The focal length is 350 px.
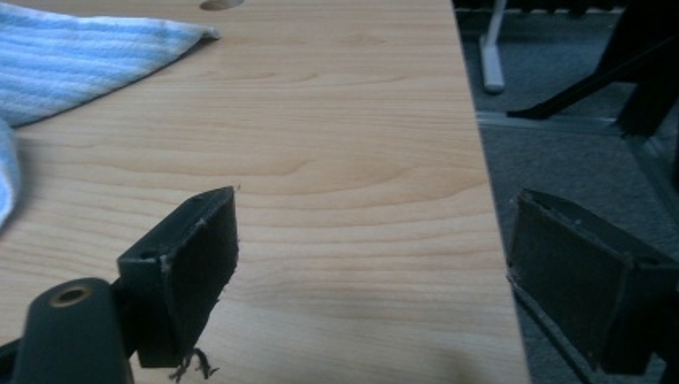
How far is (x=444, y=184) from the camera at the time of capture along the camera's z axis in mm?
174

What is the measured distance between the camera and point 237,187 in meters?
0.18

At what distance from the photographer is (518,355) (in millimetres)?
117

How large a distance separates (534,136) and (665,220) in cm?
40.2

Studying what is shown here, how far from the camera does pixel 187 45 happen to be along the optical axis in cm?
29.6

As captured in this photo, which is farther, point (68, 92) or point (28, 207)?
point (68, 92)

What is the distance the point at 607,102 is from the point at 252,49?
140.5 centimetres

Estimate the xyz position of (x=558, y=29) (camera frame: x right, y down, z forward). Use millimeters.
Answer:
(1019, -753, 1618)

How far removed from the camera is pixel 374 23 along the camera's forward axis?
12.78 inches

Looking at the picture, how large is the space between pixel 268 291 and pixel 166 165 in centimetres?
10.5

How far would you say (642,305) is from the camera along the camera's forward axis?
62mm

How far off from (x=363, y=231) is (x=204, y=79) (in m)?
0.19

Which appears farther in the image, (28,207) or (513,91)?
(513,91)

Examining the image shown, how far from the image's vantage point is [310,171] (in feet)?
0.61

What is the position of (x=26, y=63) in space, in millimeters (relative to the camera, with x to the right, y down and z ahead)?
(-245, -101, 272)

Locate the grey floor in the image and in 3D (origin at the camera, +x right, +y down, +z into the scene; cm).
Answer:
(578, 160), at (71.2, -9.4, 104.1)

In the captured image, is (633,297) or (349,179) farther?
(349,179)

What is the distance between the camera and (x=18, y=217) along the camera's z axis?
17.5 cm
